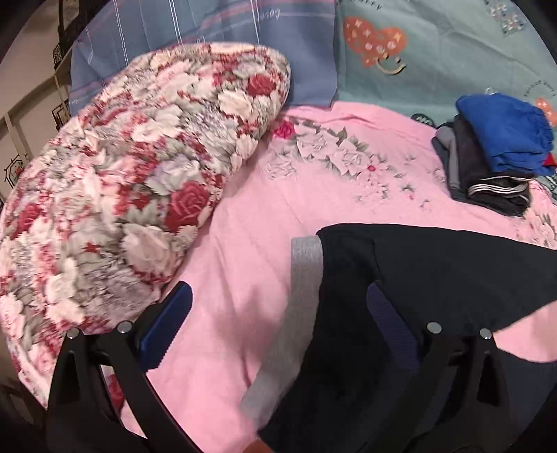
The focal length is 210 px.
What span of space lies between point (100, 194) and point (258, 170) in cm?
25.7

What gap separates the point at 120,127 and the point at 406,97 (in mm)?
639

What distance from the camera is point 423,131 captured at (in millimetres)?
385

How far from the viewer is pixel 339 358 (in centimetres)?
15.9

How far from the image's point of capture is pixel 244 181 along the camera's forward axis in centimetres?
35.2

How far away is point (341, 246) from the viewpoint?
0.234 meters

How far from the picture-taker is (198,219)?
27.2 cm

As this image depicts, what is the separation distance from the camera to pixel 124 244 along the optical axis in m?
0.178

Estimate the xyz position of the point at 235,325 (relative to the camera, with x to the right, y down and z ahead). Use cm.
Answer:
(-4.6, 11.1, 20.7)

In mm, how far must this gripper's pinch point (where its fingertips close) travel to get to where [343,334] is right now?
104

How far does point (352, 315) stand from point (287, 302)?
7.2 centimetres

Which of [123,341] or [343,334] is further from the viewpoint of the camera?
[343,334]

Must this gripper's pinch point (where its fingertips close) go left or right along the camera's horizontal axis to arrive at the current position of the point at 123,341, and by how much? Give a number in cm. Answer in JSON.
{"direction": "left", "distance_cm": 5.8}

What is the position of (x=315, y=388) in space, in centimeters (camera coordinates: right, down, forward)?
(3.3, 14.4, 14.2)

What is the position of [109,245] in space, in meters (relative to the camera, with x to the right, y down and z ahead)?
(-0.172, 0.025, 0.167)

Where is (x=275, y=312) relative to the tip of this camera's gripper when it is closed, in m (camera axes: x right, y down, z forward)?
(-0.003, 0.063, 0.086)

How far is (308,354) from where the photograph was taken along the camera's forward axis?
0.546ft

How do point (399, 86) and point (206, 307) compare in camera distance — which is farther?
point (399, 86)

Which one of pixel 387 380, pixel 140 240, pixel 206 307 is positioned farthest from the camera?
pixel 206 307

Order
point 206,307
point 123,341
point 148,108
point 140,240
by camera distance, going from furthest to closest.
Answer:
point 148,108 → point 206,307 → point 140,240 → point 123,341

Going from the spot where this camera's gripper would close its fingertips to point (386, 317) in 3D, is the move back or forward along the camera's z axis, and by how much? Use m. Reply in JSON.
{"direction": "back", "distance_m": 0.046}

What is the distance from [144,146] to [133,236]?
0.132 meters

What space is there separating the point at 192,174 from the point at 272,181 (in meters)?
0.135

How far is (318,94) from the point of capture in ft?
1.455

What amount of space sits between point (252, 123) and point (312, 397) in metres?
0.385

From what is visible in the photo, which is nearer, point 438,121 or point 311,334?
point 311,334

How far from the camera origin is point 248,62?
1.121 ft
